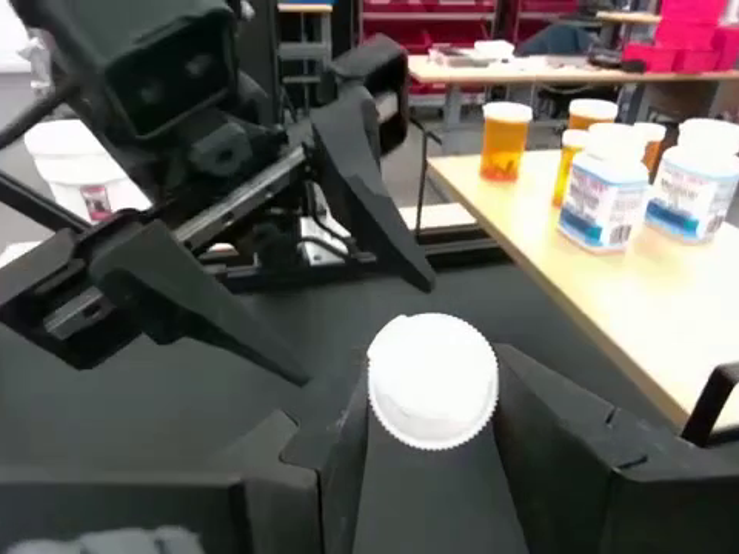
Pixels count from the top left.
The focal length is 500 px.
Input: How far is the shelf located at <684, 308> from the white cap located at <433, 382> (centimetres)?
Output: 28.1 centimetres.
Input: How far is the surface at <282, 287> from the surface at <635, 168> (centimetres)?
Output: 38.9 centimetres.
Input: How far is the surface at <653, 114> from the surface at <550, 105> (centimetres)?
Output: 67.5 centimetres.
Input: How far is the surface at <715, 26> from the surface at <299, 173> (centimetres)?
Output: 307.8 centimetres.
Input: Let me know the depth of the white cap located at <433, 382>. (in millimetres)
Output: 96 millimetres.
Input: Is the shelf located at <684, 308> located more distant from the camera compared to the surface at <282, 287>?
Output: Nope.
